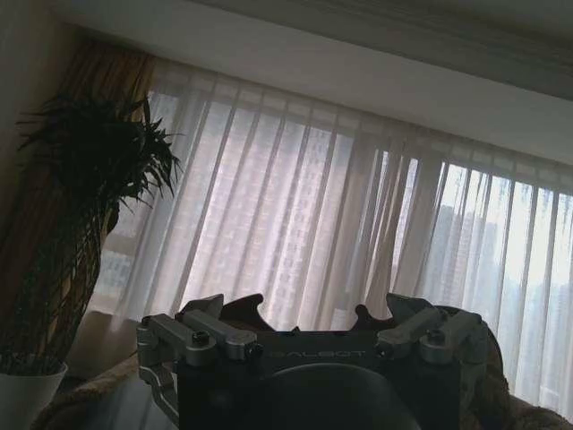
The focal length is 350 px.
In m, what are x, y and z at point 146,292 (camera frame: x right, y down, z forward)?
(-0.961, 0.496, 2.391)

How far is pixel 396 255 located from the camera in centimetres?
252.2

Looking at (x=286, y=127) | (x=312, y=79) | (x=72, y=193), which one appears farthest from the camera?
(x=286, y=127)

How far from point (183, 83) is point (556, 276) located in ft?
10.149

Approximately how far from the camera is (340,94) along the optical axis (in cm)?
234.1

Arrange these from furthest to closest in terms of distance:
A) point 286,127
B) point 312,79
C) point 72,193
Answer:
point 286,127, point 312,79, point 72,193

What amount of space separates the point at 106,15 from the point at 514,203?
303.7 cm

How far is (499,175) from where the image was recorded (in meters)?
2.669

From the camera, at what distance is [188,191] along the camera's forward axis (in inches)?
98.51

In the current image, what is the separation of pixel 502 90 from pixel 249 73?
152.2cm

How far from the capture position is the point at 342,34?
5.816ft

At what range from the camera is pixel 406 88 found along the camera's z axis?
2.052 metres

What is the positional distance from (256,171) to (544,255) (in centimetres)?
220.3

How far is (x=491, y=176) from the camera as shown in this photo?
2666mm

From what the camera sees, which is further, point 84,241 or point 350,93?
point 350,93

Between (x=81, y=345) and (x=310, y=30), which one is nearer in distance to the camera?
(x=310, y=30)

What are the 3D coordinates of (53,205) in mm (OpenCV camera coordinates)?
(-1517, -90, 2267)

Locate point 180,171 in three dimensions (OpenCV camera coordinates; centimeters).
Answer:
(-76.1, -34.0, 249.9)

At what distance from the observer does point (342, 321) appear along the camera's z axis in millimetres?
2422

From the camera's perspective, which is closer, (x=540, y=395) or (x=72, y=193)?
(x=72, y=193)

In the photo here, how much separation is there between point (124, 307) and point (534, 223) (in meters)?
3.014

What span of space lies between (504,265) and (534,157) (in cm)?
88.8

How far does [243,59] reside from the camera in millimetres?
2207
